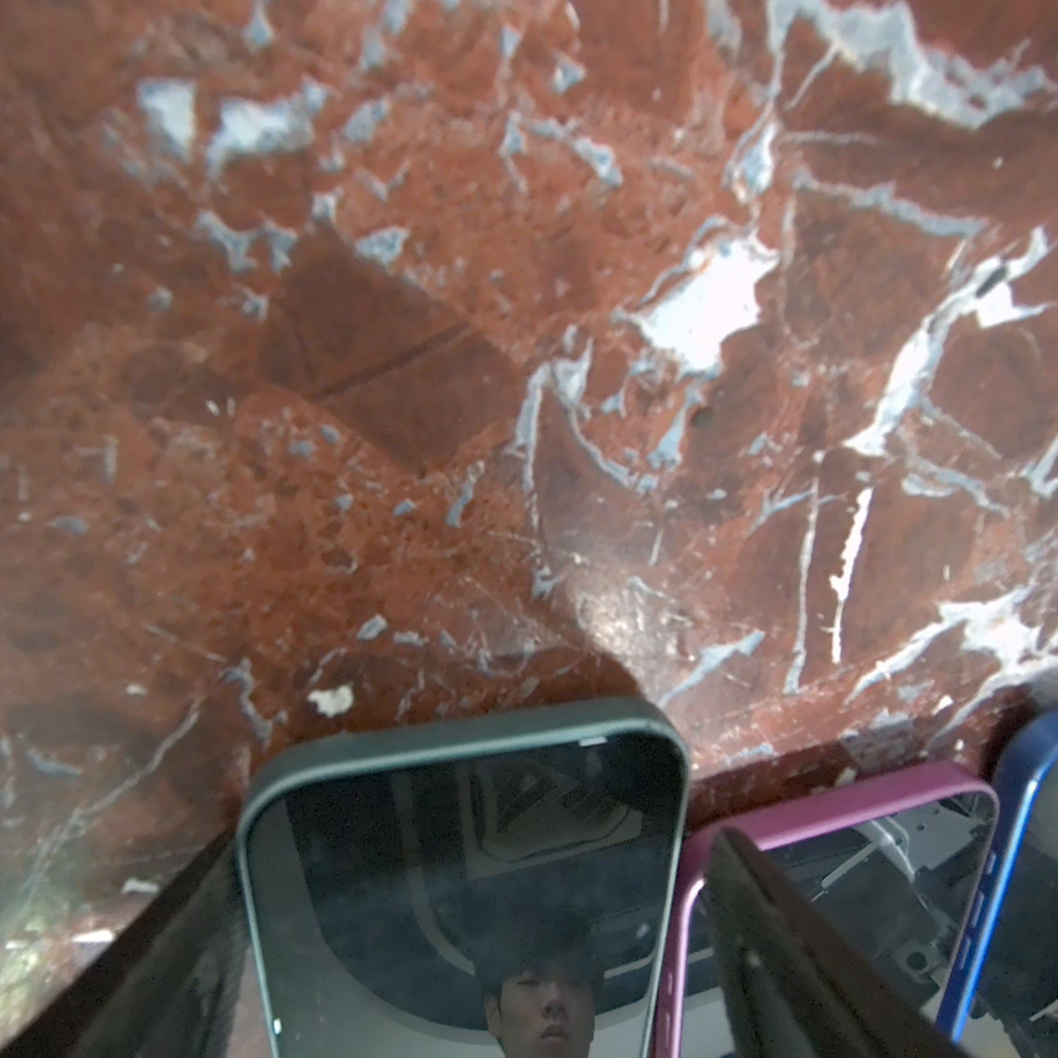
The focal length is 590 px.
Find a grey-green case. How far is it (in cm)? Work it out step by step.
Pixel: (458, 914)
Endpoints: (238, 878), (670, 878)
Span in the image = 670 - 238 = 432 px
Actual span ≈ 7.2 cm
Depth = focal length * actual span / span in the image = 590 * 7.2 / 432 = 9.8 cm
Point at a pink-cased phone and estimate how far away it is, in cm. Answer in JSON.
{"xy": [852, 814], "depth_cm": 11.1}
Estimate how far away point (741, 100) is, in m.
0.078
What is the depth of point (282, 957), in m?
0.092
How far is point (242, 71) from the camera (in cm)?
6.5
